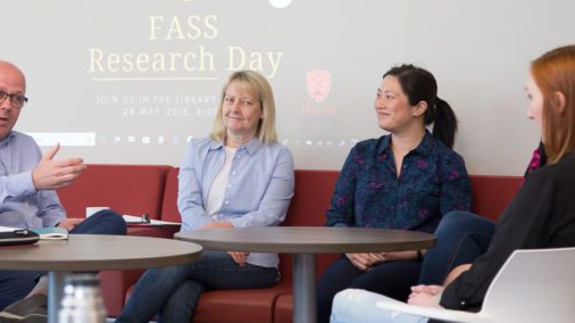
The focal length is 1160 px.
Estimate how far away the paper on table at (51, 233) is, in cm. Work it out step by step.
Edge pixels: (30, 231), (68, 231)
Real size ≈ 10.2 cm
Apparent size = 68 - 30 = 38 px
Distance from the camera = focal length · real size / apparent size = 1160 · 10.2 / 38 = 311.4 cm
